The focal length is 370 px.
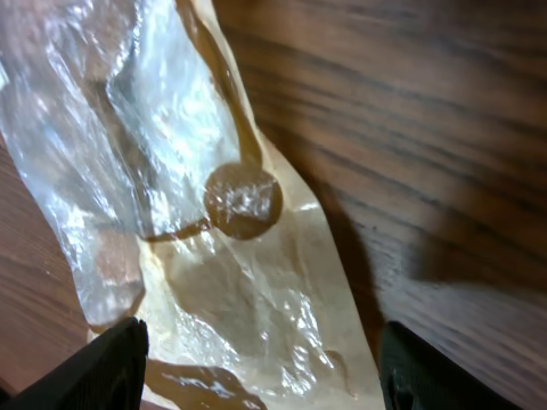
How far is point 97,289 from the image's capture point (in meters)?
0.142

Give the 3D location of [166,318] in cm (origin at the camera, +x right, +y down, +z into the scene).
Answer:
(-3.8, 4.0, 13.0)

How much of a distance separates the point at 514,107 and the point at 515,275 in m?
0.043

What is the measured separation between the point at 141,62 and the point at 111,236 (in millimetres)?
62

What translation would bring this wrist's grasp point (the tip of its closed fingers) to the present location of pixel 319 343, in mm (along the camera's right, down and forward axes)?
(16, 10, 24)

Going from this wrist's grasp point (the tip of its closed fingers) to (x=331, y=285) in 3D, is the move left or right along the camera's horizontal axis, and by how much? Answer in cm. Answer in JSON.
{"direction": "right", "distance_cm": 1.9}

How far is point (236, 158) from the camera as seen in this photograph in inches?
4.21

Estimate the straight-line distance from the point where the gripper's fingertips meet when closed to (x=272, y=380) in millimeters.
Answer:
42

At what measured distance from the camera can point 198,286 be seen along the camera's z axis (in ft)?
0.401

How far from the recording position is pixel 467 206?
0.094 metres

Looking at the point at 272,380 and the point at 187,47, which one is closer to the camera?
the point at 187,47

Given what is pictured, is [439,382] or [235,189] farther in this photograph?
[235,189]

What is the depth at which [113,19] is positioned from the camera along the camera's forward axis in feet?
0.351

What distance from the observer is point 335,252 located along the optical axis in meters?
0.113

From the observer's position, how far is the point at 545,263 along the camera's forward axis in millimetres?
91

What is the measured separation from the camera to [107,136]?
11.9 cm

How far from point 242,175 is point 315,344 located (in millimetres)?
59

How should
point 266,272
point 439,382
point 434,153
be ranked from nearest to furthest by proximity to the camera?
point 439,382, point 434,153, point 266,272

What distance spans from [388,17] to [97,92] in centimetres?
8.7

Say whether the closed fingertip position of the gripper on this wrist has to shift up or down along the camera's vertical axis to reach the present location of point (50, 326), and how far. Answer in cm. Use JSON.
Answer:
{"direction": "down", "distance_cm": 4.5}

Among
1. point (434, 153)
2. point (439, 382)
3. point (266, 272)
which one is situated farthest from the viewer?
point (266, 272)

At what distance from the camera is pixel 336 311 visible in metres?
0.116

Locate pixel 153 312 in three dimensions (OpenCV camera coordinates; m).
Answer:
(-0.043, 0.039, 0.132)

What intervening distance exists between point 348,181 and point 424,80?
0.033 m

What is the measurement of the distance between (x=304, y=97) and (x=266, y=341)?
7.8cm

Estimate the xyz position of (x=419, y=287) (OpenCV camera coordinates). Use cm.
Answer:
(4.3, 2.4, 10.8)
